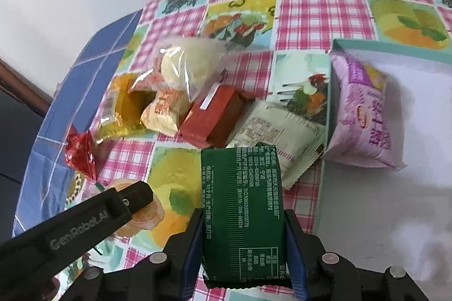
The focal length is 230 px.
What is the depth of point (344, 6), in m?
0.236
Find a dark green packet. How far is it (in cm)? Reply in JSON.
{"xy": [241, 191], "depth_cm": 10.8}
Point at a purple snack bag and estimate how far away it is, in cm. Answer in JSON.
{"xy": [360, 141], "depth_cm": 14.2}
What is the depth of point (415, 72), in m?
0.180
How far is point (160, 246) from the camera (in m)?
0.204
